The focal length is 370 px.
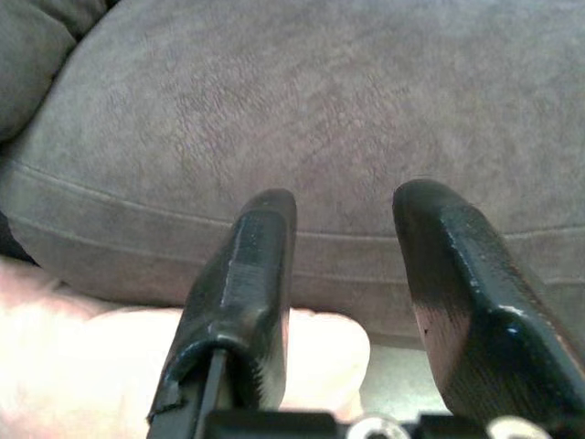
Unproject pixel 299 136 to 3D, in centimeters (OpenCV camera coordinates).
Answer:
(0.3, -4.9, 23.7)

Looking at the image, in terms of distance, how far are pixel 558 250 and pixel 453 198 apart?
0.693 ft

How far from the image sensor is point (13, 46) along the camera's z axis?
245mm

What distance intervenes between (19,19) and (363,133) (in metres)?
0.246

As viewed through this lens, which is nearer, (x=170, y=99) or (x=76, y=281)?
(x=170, y=99)

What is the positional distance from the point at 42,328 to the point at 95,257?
0.099 meters

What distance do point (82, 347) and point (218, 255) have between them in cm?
30.5

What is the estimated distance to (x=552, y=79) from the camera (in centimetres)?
24.3

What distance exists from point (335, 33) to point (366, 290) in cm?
18.9

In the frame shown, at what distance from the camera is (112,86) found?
26.4 centimetres

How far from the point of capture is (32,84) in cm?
25.6

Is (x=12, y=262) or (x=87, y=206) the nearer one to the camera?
(x=87, y=206)

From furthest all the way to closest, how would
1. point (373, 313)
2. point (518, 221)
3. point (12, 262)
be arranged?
point (12, 262), point (373, 313), point (518, 221)

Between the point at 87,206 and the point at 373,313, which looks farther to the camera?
the point at 373,313

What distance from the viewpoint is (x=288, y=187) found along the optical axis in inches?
9.35

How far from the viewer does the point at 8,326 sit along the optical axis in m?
0.318

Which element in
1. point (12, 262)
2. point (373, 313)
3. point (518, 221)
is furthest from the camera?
point (12, 262)

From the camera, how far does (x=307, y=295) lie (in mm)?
286

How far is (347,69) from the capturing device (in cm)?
25.0

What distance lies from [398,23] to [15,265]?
391mm

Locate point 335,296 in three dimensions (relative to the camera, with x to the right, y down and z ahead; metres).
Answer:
(0.032, 0.064, 0.284)

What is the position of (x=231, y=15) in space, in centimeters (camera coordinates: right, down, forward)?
(-4.9, -15.6, 28.9)

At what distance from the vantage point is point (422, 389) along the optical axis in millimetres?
548
